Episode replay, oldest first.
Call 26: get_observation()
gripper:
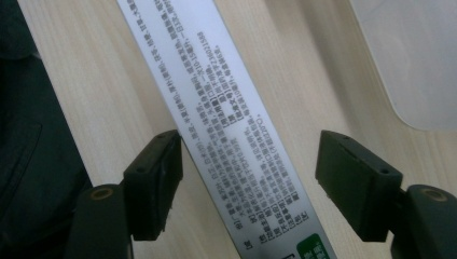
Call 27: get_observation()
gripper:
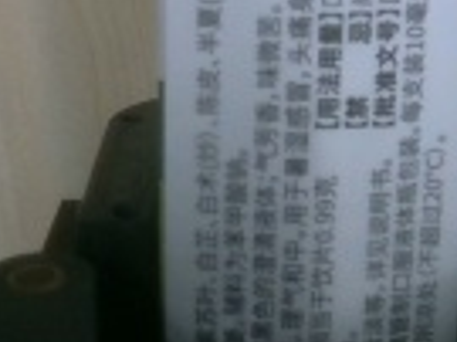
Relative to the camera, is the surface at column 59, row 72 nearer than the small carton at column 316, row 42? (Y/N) N.
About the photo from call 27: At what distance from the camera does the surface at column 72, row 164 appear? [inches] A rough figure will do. About 7 in.
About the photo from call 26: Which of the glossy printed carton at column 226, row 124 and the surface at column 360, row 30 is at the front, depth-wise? The glossy printed carton at column 226, row 124.
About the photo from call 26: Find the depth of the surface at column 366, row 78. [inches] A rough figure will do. About 7 in.
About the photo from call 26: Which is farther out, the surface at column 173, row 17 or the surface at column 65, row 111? The surface at column 65, row 111.
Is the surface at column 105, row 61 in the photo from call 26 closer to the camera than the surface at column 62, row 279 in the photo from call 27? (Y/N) N.
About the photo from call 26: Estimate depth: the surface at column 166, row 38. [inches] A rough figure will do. About 3 in.
